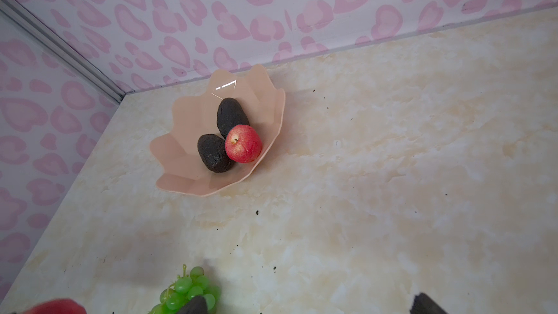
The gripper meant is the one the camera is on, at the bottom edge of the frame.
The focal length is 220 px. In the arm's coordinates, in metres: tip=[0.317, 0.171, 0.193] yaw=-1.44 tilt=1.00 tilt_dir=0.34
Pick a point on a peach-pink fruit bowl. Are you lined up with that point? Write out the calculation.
Peach-pink fruit bowl: at (187, 177)
Spot straight below the gripper: (354, 307)
Offset right in the image ≈ -0.255 m
Offset up in the image ≈ 0.182 m
Image right, in the arm's axes = (cos(yaw), sin(yaw)) = (cos(-1.44), sin(-1.44)) = (0.130, -0.991)
Image up, in the arm's axes = (-sin(yaw), cos(yaw)) = (0.991, 0.130)
Move = offset right * image right + offset up * image up = -0.255 * (0.130, -0.991) + 0.182 * (0.991, 0.130) = (0.147, 0.276) m
New position = tip + move = (0.317, 0.171) + (0.147, 0.276) = (0.464, 0.447) m
Distance to move = sqrt(0.147^2 + 0.276^2) = 0.313 m
Lined up (within 0.02 m)? 0.313 >= 0.02, so no
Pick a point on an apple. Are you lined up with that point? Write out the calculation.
Apple: at (243, 142)
Spot straight below the gripper: (354, 307)
Offset right in the image ≈ -0.136 m
Offset up in the image ≈ 0.206 m
Image right, in the arm's axes = (cos(yaw), sin(yaw)) = (cos(-1.44), sin(-1.44)) = (0.130, -0.991)
Image up, in the arm's axes = (-sin(yaw), cos(yaw)) = (0.991, 0.130)
Move = offset right * image right + offset up * image up = -0.136 * (0.130, -0.991) + 0.206 * (0.991, 0.130) = (0.186, 0.162) m
New position = tip + move = (0.317, 0.171) + (0.186, 0.162) = (0.503, 0.333) m
Distance to move = sqrt(0.186^2 + 0.162^2) = 0.247 m
Lined up (within 0.02 m)? 0.247 >= 0.02, so no
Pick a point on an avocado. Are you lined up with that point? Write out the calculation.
Avocado: at (211, 144)
Spot straight below the gripper: (354, 307)
Offset right in the image ≈ -0.201 m
Offset up in the image ≈ 0.221 m
Image right, in the arm's axes = (cos(yaw), sin(yaw)) = (cos(-1.44), sin(-1.44)) = (0.130, -0.991)
Image up, in the arm's axes = (-sin(yaw), cos(yaw)) = (0.991, 0.130)
Move = offset right * image right + offset up * image up = -0.201 * (0.130, -0.991) + 0.221 * (0.991, 0.130) = (0.193, 0.228) m
New position = tip + move = (0.317, 0.171) + (0.193, 0.228) = (0.510, 0.399) m
Distance to move = sqrt(0.193^2 + 0.228^2) = 0.299 m
Lined up (within 0.02 m)? 0.299 >= 0.02, so no
